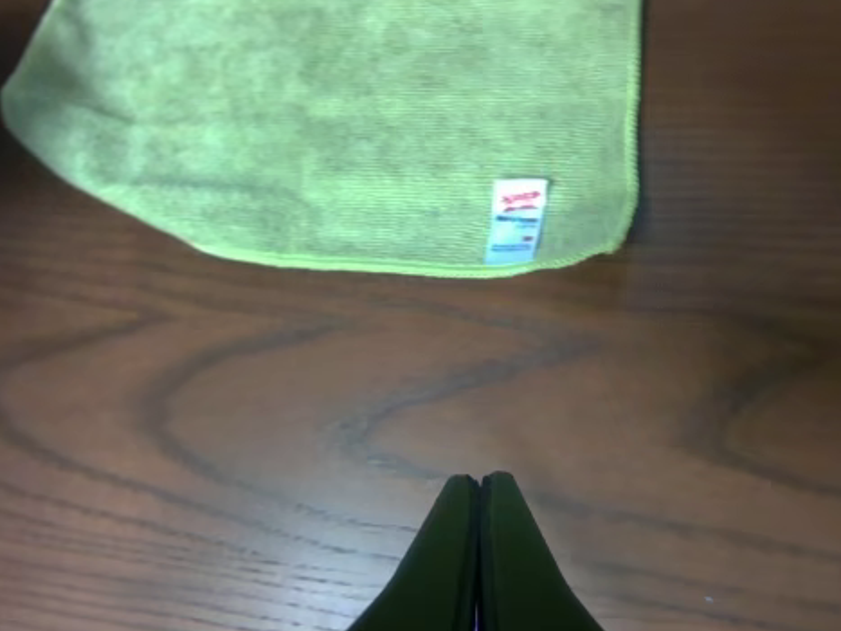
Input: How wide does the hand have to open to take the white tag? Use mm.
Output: 20 millimetres
